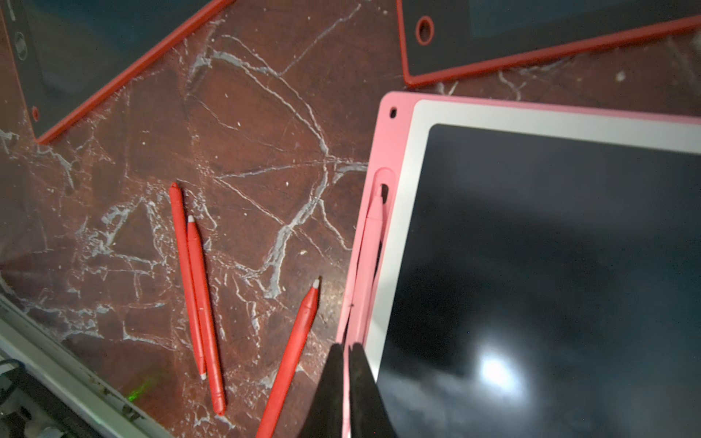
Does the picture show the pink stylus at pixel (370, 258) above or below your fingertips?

above

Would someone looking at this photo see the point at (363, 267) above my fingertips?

yes

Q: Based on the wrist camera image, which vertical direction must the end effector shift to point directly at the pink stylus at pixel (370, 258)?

up

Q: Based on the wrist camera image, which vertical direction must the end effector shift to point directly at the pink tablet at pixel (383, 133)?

up

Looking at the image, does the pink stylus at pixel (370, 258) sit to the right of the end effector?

yes

